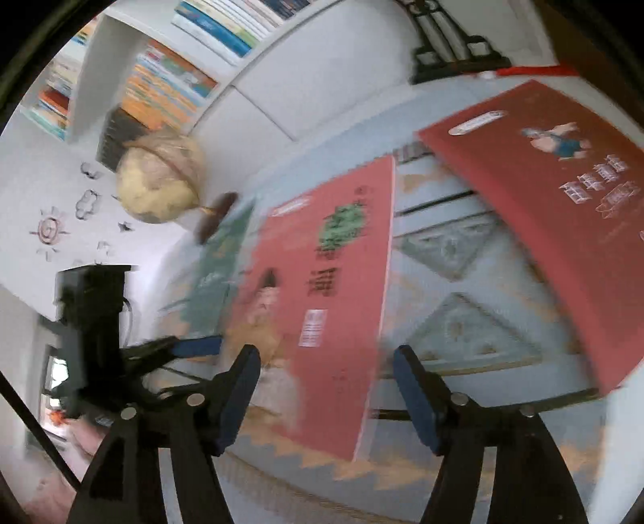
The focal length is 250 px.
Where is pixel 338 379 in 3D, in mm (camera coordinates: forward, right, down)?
(142, 8, 57)

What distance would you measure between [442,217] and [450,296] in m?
0.056

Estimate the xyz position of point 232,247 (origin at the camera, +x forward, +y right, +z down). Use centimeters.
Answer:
(33.9, -13.4, -5.6)

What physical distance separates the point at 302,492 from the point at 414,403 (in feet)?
0.343

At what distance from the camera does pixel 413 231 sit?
0.507 ft

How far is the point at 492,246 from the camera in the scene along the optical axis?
11.4 cm

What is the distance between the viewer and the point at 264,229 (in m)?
0.298

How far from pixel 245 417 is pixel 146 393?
8.6 cm

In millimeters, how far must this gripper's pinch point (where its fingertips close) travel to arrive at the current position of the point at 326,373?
28

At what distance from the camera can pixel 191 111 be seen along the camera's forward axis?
391 mm

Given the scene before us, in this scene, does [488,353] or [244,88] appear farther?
[244,88]

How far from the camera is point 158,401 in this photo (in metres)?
0.114

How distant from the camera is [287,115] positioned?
37.3cm

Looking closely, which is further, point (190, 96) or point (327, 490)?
point (190, 96)

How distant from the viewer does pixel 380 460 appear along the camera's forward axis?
4.04 inches

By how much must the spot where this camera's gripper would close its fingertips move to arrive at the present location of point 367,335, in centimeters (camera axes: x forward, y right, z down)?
(1.4, 2.4, -0.7)

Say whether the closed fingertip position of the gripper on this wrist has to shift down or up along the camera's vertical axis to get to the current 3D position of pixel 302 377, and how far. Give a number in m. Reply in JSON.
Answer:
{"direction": "down", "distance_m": 0.026}

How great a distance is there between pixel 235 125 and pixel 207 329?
388mm

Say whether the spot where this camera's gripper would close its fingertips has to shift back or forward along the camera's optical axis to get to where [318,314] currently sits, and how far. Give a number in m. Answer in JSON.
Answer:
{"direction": "forward", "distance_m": 0.048}

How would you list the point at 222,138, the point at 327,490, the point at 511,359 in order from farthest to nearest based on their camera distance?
the point at 222,138 → the point at 327,490 → the point at 511,359

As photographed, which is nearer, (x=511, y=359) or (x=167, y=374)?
(x=511, y=359)

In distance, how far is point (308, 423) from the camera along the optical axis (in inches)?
5.52

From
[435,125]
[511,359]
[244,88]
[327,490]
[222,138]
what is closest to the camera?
[511,359]

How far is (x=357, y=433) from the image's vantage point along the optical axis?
118 millimetres

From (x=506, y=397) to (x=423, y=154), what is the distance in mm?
190

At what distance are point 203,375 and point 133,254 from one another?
1.764 m

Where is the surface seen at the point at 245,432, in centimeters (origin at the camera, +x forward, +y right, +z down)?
(17.0, -6.5, 12.0)
